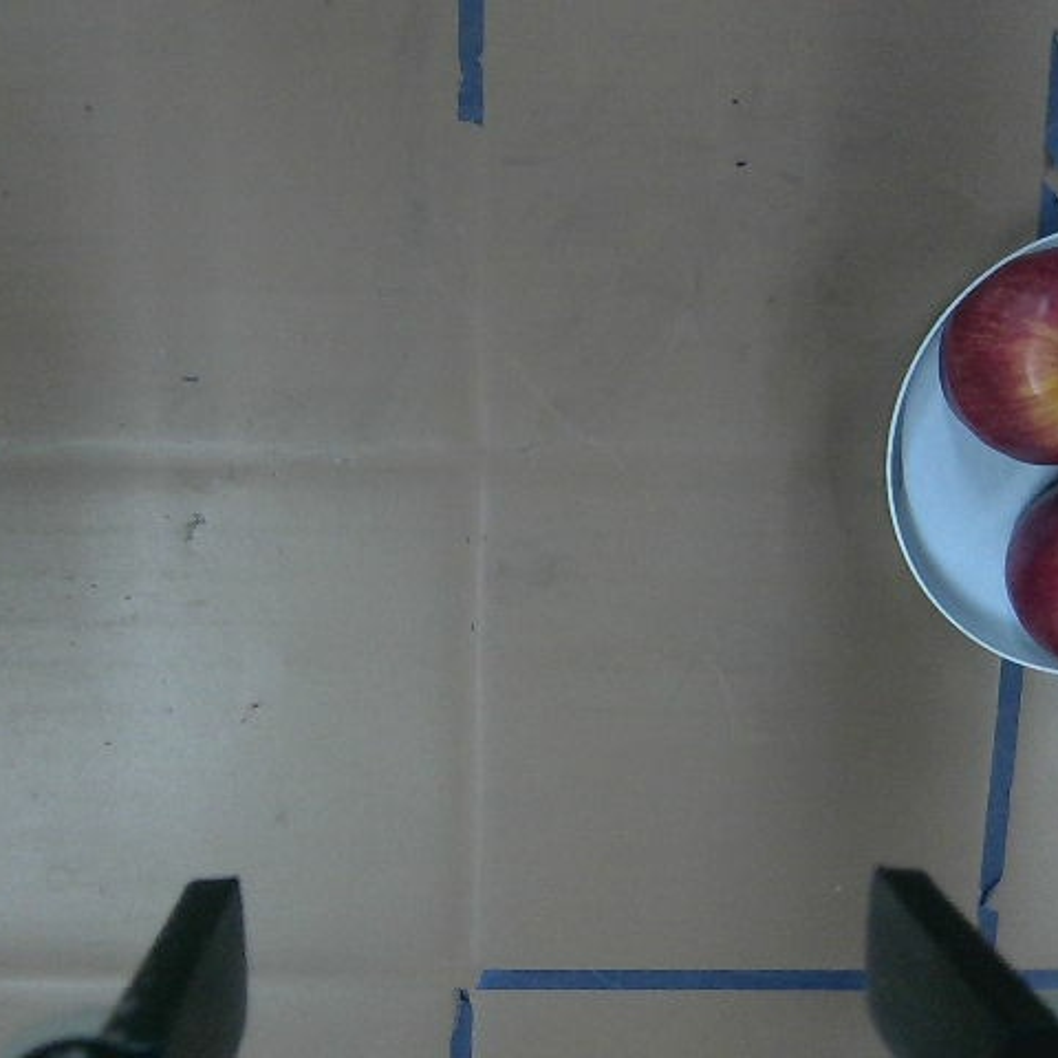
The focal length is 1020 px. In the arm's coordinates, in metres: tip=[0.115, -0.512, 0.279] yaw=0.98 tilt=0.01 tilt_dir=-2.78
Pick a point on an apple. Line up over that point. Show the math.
Apple: pixel (1054, 347)
Spot straight below the gripper: (508, 609)
Error right in the image ≈ 0.186 m
Error up in the image ≈ 0.100 m
Image right, in the arm's axes = (cos(yaw), sin(yaw)) = (cos(0.98), sin(0.98)) = (0.557, 0.830)
Image up, in the arm's axes = (-sin(yaw), cos(yaw)) = (-0.830, 0.557)
Move = error right × image right + error up × image up = 0.186 × (0.557, 0.830) + 0.100 × (-0.830, 0.557) = (0.021, 0.210) m
Goal = tip + move = (0.115, -0.512) + (0.021, 0.210) = (0.136, -0.302) m
Distance to move = √(0.021² + 0.210²) = 0.211 m
Lined up already (within 0.02 m)? 0.211 ≥ 0.02, so no
